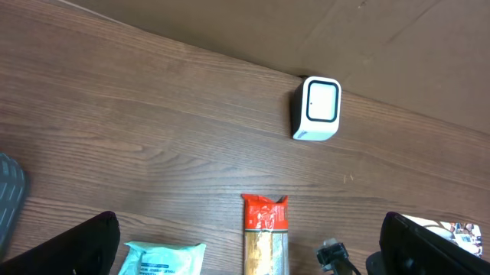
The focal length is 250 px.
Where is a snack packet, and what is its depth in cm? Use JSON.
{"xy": [266, 212], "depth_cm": 49.6}
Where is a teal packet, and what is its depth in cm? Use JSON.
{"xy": [154, 259], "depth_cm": 40.3}
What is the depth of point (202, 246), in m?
0.44
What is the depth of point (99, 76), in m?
0.49
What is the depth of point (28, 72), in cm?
46.2
